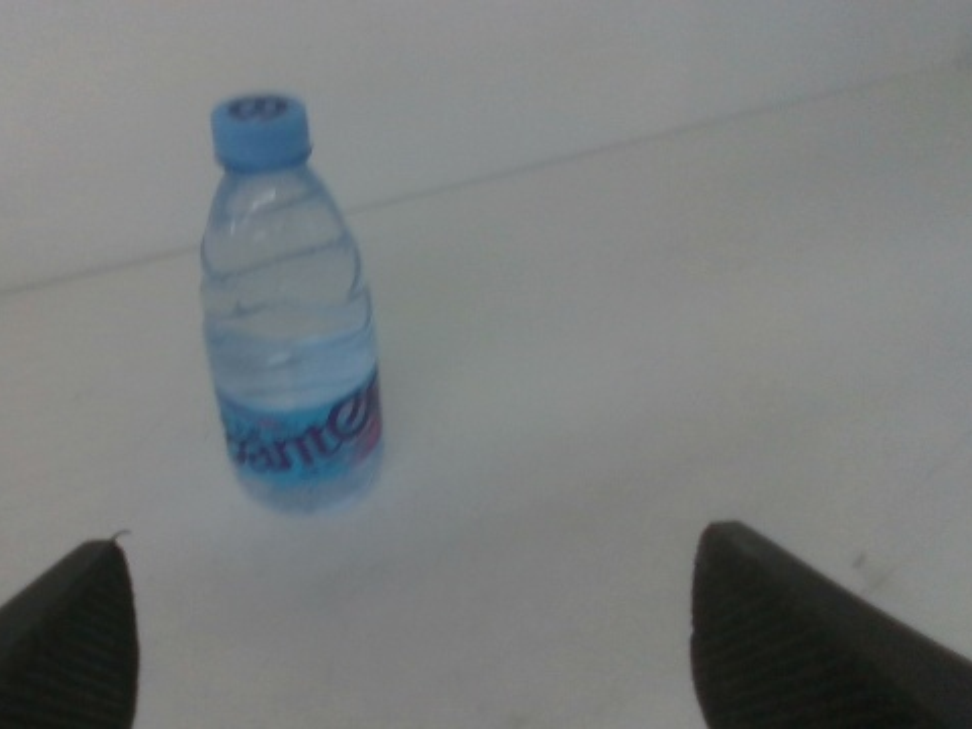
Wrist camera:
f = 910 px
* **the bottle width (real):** 6.3cm
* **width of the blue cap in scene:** 3.1cm
